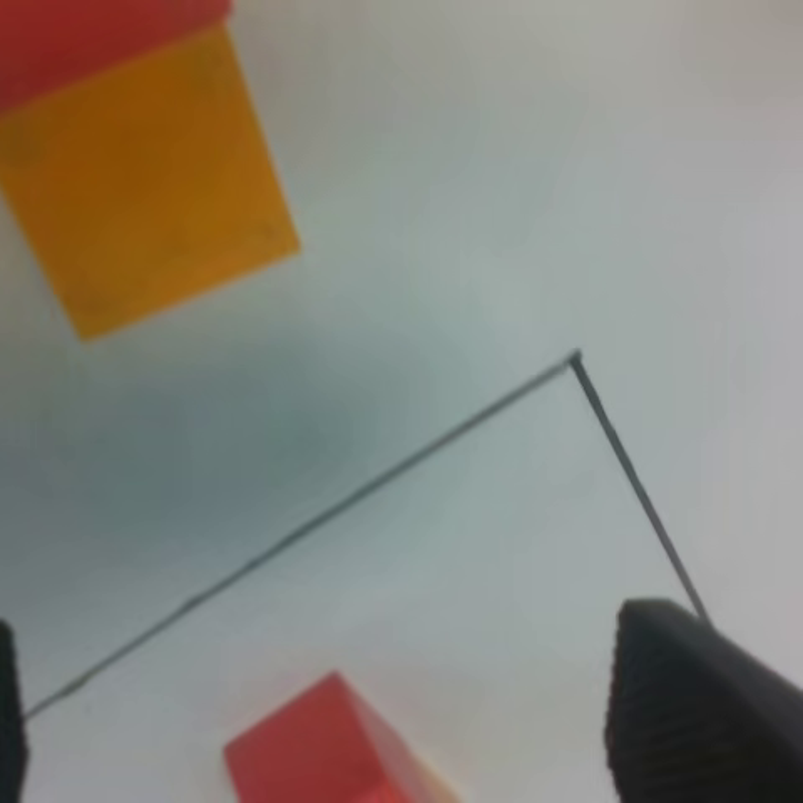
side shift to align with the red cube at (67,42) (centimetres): left: 3
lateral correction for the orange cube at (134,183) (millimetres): left: 24
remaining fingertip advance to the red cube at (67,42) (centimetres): 5
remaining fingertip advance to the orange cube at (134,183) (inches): 2
